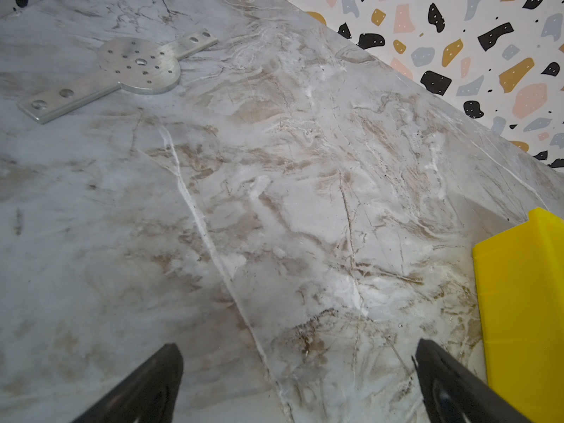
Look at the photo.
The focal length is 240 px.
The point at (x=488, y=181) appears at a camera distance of 35.5 centimetres.
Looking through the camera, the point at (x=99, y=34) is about 25.3 centimetres away.
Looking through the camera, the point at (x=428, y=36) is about 40.9 centimetres away.
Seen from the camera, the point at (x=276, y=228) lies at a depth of 21.0 centimetres.
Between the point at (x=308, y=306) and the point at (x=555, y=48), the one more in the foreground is the point at (x=308, y=306).
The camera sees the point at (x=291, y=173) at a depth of 24.4 centimetres.
